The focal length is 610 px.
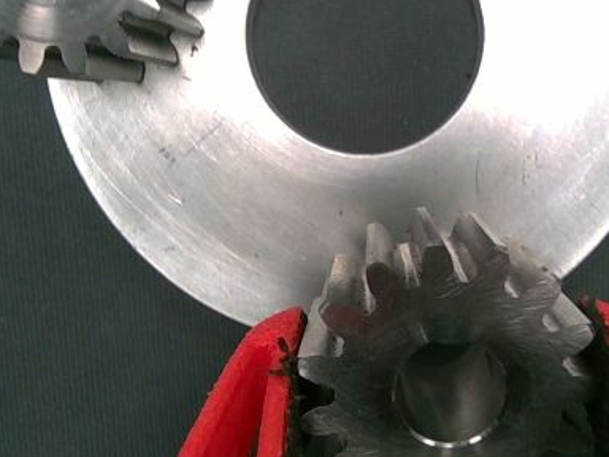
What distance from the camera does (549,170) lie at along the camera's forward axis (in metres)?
0.125

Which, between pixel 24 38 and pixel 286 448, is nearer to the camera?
pixel 286 448

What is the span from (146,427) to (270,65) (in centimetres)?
8.8

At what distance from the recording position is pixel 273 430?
0.074 m

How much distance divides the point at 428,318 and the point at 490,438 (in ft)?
0.068

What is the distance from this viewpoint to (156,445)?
152 millimetres

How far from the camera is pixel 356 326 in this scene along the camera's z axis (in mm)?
80

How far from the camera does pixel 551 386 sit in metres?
0.081

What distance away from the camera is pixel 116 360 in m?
0.149

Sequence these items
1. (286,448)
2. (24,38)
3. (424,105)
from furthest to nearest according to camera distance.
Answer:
(424,105) → (24,38) → (286,448)

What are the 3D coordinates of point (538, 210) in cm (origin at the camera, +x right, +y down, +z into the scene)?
(5.0, -0.4, 12.7)

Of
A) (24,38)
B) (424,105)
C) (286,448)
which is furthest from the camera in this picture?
(424,105)

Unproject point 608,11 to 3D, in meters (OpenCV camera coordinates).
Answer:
(0.063, -0.045, 0.118)

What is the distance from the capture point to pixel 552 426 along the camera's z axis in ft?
0.271

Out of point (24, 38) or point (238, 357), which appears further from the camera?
point (24, 38)

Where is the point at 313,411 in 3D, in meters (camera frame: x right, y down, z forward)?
(0.001, 0.025, 0.085)

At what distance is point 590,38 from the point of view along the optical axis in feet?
0.391

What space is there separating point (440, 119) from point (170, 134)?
58 mm

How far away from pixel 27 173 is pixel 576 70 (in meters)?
0.122

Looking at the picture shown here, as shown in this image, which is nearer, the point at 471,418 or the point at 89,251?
the point at 471,418

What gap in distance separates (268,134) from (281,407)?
0.223 ft

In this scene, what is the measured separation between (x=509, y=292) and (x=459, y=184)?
54mm

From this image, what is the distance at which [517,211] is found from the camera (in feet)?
0.417
